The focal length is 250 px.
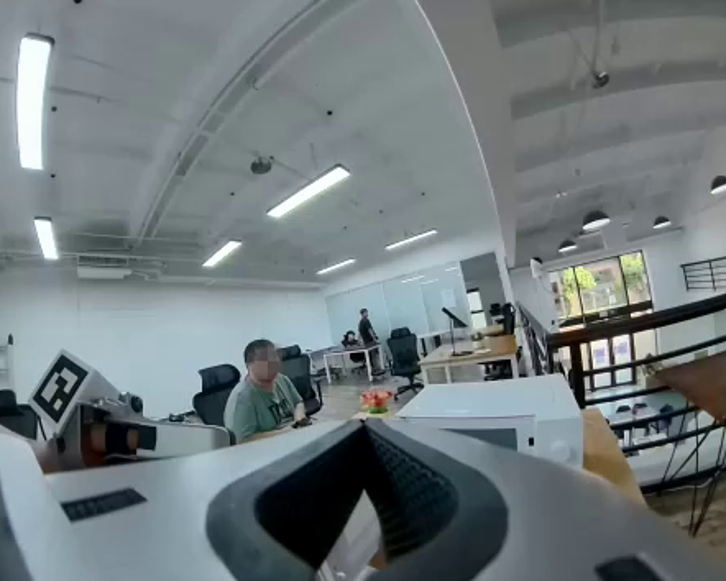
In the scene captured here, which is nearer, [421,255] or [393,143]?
[393,143]

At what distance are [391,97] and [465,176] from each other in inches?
83.60

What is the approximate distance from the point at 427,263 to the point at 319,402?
12.880 ft

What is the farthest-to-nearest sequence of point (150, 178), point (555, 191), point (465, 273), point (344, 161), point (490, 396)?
point (465, 273), point (555, 191), point (344, 161), point (150, 178), point (490, 396)

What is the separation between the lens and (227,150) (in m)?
2.600

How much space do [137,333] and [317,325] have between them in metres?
4.118

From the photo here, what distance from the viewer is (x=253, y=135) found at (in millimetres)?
2515

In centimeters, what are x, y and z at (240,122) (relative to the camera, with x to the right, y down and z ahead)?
(-133.6, -185.1, 227.6)

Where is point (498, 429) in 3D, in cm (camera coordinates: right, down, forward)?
(31.1, 31.6, 47.5)

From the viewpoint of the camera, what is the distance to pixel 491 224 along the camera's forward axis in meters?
4.834

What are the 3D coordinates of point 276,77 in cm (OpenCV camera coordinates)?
(-81.6, -201.8, 187.7)

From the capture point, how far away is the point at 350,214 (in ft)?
15.689

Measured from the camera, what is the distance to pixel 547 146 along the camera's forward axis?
293.8 cm

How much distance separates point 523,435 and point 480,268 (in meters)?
5.301

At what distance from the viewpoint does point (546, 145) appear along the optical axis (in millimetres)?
2911

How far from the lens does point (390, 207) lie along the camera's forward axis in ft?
15.643

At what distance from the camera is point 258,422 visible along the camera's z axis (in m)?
1.343

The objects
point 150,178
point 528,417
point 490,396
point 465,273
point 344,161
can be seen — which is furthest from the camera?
point 465,273

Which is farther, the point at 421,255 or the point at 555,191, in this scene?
the point at 421,255

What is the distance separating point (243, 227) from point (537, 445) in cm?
506.7

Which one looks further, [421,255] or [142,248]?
[421,255]

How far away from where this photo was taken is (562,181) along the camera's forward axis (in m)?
3.631

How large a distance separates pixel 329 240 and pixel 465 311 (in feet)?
11.434
